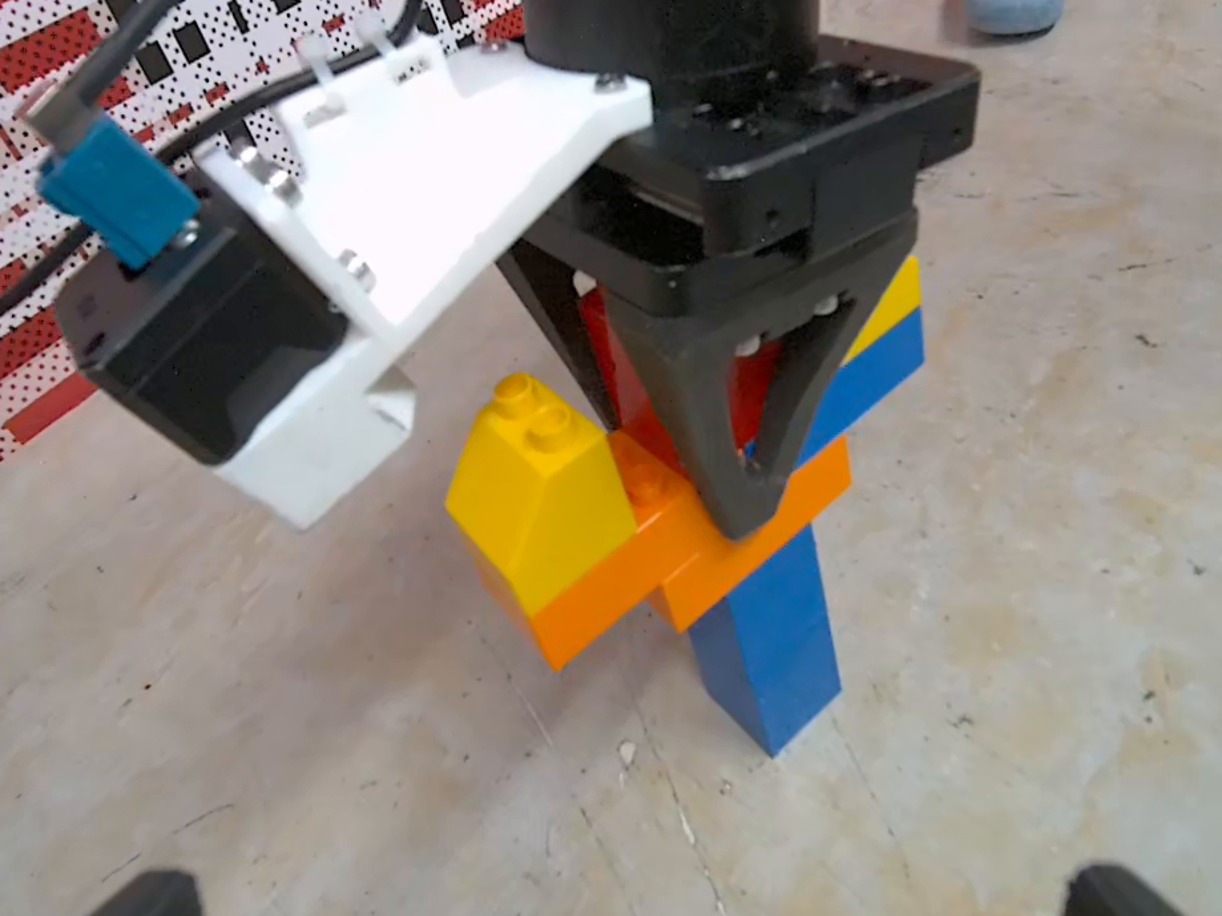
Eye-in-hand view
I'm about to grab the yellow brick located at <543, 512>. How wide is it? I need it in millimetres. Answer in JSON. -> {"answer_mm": 37}
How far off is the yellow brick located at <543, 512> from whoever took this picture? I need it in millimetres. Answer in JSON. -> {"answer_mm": 185}
